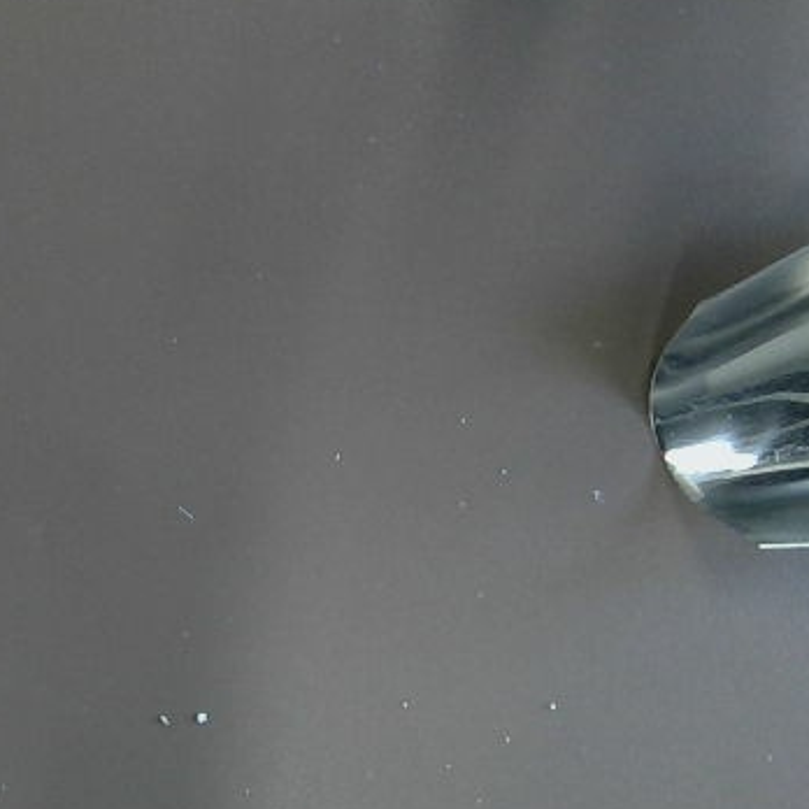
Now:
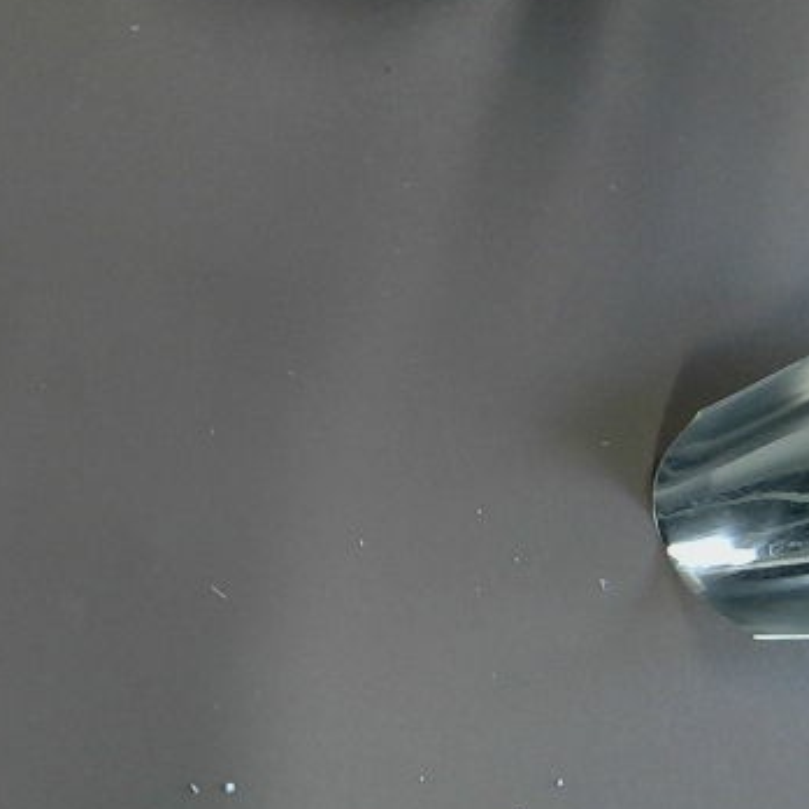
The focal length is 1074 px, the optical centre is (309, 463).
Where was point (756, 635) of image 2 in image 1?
[761, 545]
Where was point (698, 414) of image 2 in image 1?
[698, 308]
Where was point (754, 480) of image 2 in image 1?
[757, 380]
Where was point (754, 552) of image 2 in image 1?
[757, 456]
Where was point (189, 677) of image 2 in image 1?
[156, 602]
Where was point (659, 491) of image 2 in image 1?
[656, 393]
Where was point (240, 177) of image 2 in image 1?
[200, 60]
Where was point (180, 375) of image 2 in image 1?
[139, 278]
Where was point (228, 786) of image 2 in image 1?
[201, 716]
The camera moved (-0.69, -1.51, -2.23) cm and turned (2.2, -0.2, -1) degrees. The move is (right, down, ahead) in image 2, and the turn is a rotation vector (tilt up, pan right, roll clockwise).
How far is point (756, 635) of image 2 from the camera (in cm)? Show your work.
Match in image 1: (761, 545)
Lens distortion: small
Without the rotation = (761, 545) rotated by (-2.2, 0.2, 1) degrees = (765, 595)
Disparity in y = 595 - 635 = -40 px
Pixels from centre = 595 - 463 = 132 px
Depth = (focal length · move down - pixels from centre · move ahead) / disparity = (1074 · (-1.51) - 132 · (-2.23)) / (-40) = (-1621.74 - (-294.36)) / (-40) = -1327.38 / (-40) = 33.2 cm
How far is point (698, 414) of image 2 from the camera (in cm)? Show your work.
Match in image 1: (698, 308)
Lens distortion: small
Without the rotation = (698, 308) rotated by (-2.2, 0.2, 1) degrees = (703, 357)
Disparity in y = 357 - 414 = -57 px
Pixels from centre = 357 - 463 = -106 px
Depth = (focal length · move down - pixels from centre · move ahead) / disparity = (1074 · (-1.51) - (-106) · (-2.23)) / (-57) = (-1621.74 - 236.38) / (-57) = -1858.12 / (-57) = 32.6 cm
